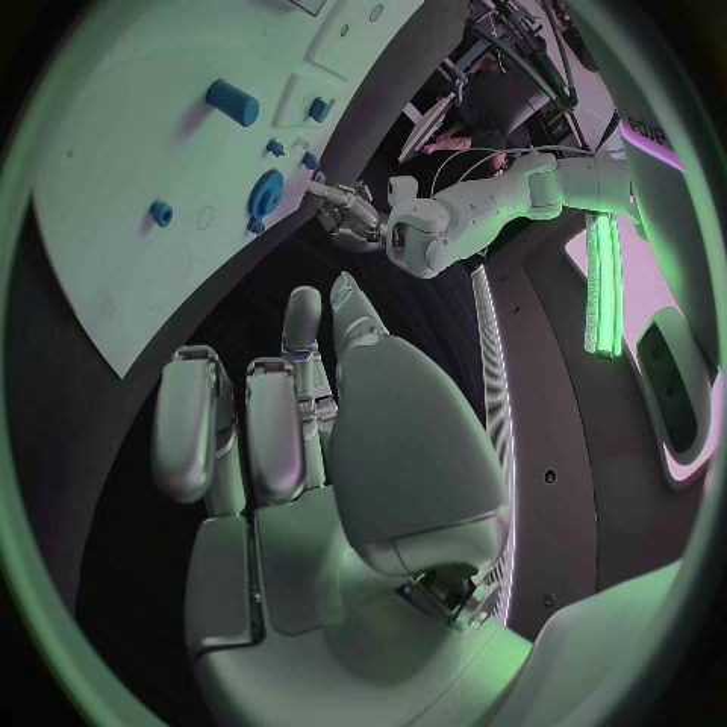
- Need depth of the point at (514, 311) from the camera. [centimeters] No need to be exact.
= 183
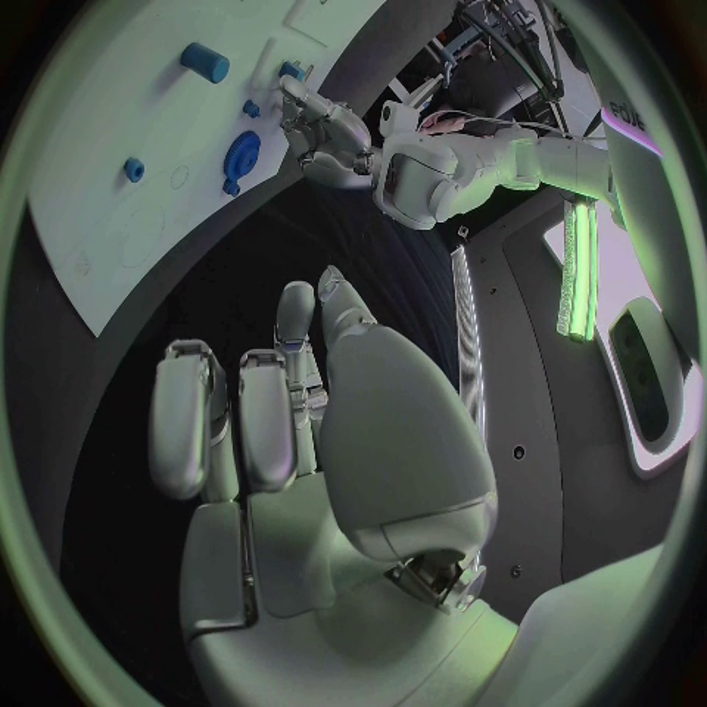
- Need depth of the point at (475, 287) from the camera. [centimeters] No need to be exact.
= 212
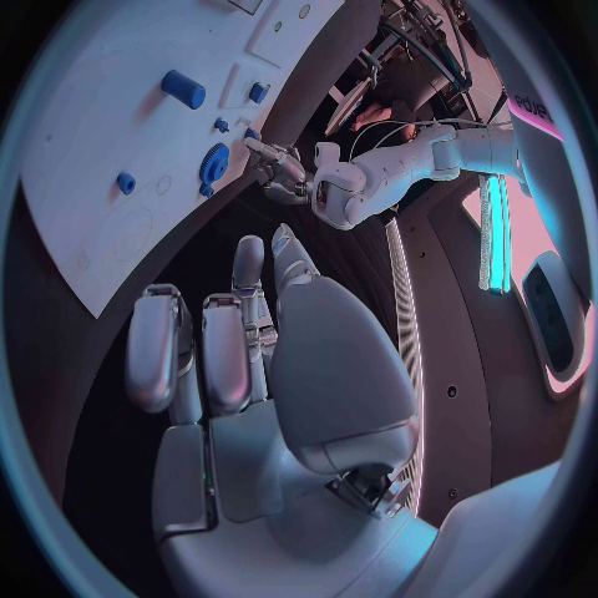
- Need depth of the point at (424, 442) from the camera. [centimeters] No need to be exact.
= 88
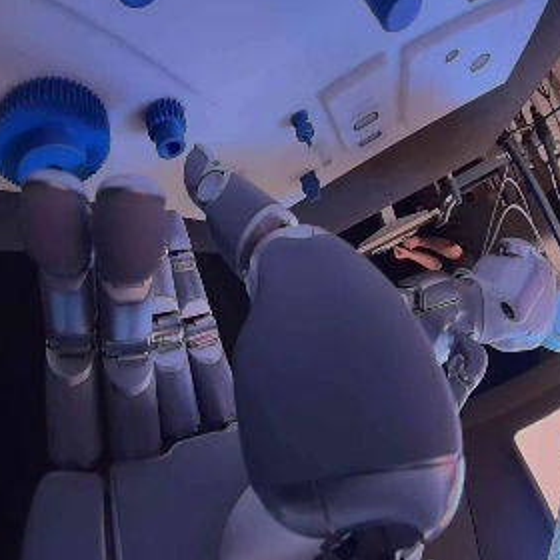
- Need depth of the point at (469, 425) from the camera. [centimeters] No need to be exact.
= 224
